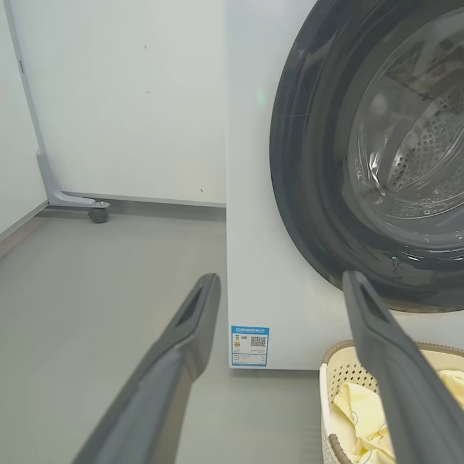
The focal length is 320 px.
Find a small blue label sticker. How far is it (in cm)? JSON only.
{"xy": [247, 337], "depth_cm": 52.3}
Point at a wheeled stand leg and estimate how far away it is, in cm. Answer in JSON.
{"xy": [64, 200], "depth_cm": 101.2}
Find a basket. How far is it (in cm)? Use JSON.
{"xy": [342, 369], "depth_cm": 50.9}
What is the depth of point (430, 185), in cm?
44.6
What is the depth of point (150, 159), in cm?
98.0
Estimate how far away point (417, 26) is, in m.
0.312
